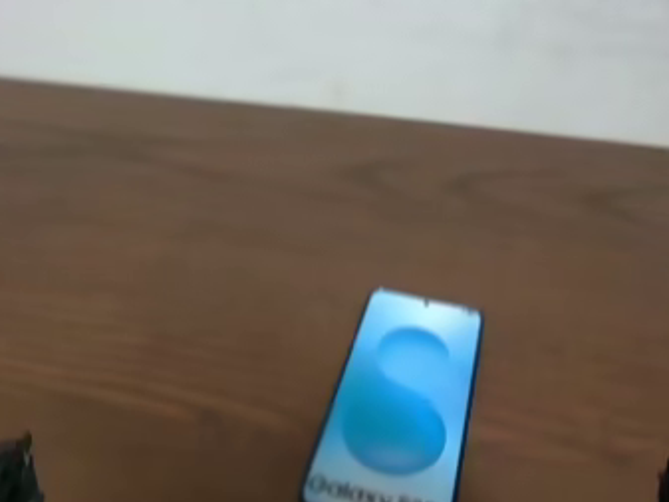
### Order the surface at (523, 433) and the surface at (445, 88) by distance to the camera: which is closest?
The surface at (523, 433).

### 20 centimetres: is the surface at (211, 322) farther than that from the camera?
Yep.

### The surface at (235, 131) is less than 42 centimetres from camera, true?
Nope.

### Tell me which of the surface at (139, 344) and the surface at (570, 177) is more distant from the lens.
The surface at (570, 177).

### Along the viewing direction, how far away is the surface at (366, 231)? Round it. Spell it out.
Forty-eight centimetres.

